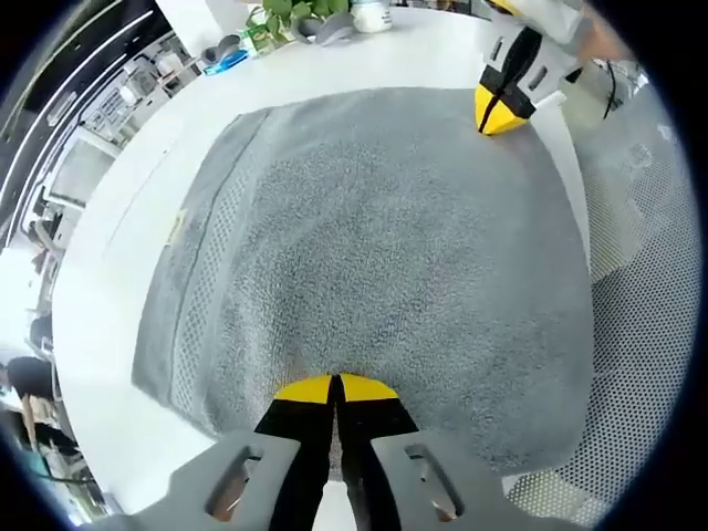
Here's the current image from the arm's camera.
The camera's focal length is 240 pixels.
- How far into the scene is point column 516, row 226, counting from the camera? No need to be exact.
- 13 centimetres.
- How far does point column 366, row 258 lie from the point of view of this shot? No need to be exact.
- 14 centimetres.
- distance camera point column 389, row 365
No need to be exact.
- 11 centimetres.
